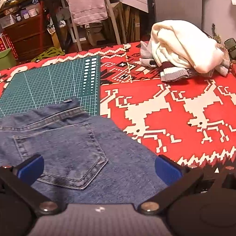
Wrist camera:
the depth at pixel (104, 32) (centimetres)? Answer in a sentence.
That's 164.5 centimetres.
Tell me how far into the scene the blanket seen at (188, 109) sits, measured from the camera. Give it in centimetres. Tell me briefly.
Around 30.9 centimetres.
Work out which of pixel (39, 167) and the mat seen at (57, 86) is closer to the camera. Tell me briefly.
Pixel (39, 167), by the look of it.
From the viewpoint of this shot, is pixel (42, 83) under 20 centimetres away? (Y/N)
N.
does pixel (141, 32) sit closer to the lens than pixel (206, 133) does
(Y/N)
N.
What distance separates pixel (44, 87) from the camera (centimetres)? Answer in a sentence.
I'd say 42.2 centimetres.
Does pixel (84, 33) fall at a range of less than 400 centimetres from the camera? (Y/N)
Y.
